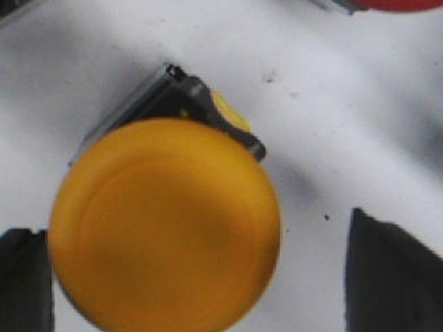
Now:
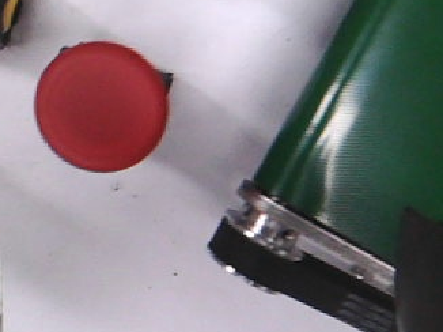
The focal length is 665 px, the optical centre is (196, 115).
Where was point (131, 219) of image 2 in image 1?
[282, 127]
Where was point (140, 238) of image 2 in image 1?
[290, 157]
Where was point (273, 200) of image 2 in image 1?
out of view
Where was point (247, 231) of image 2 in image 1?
out of view
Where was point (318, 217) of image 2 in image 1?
out of view
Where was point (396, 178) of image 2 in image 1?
out of view
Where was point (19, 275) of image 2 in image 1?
hidden
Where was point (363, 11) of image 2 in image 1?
out of view
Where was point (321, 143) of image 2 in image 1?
out of view
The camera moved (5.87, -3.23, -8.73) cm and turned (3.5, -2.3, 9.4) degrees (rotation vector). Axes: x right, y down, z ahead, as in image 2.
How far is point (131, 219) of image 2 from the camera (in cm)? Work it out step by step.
Match in image 1: (282, 127)
Lens distortion: small
Corrected for the turn = (282, 127) rotated by (-3.5, 2.3, -9.4) degrees = (314, 151)
Shift in x = 314 - 131 = 183 px
Pixels from centre = 314 - 196 = 118 px
Depth = (focal length · move right - pixels from centre · move ahead) / shift = (665 · 5.87 - 118 · (-8.73)) / 183 = (3903.55 - (-1030.14)) / 183 = 4933.69 / 183 = 27.0 cm
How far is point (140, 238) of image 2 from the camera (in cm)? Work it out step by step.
Match in image 1: (290, 157)
Lens distortion: small
Corrected for the turn = (290, 157) rotated by (-3.5, 2.3, -9.4) degrees = (327, 180)
Shift in x = 327 - 140 = 187 px
Pixels from centre = 327 - 196 = 131 px
Depth = (focal length · move right - pixels from centre · move ahead) / shift = (665 · 5.87 - 131 · (-8.73)) / 187 = (3903.55 - (-1143.63)) / 187 = 5047.18 / 187 = 27.0 cm
